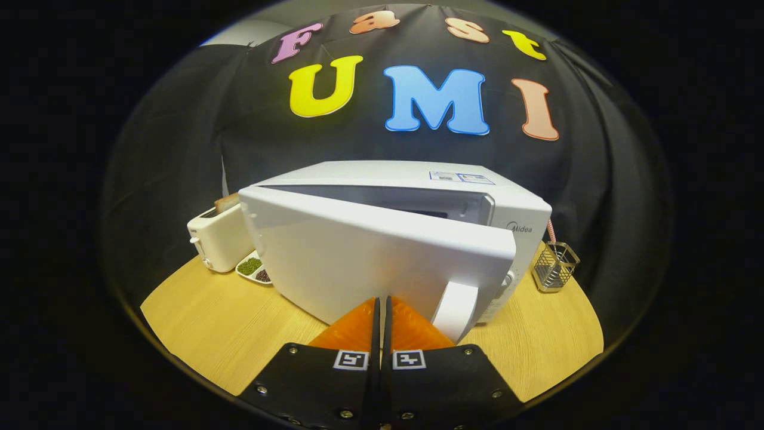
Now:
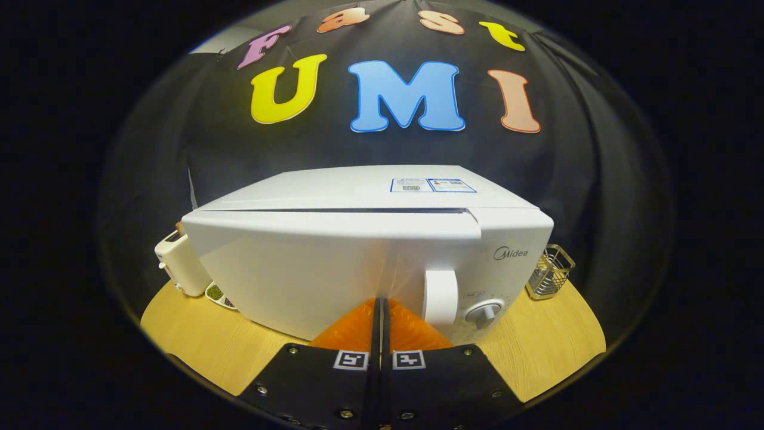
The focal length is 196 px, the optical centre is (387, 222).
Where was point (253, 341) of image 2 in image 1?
[279, 317]
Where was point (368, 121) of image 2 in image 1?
[401, 121]
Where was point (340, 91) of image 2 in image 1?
[376, 91]
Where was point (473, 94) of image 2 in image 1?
[497, 101]
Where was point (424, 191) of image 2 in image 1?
[455, 180]
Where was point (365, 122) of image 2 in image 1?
[399, 122]
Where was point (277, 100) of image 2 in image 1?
[316, 96]
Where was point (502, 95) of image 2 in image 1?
[524, 103]
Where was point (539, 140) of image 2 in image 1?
[557, 147]
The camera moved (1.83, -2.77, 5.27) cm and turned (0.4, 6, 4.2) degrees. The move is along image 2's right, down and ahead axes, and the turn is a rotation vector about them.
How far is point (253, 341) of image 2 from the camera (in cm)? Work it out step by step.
Same point in image 1: (279, 317)
Lens distortion: too large to triangulate
Estimated depth ≈ 21.4 cm
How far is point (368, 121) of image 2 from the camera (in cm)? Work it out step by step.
Same point in image 1: (401, 121)
Lens distortion: too large to triangulate
Estimated depth ≈ 49.8 cm
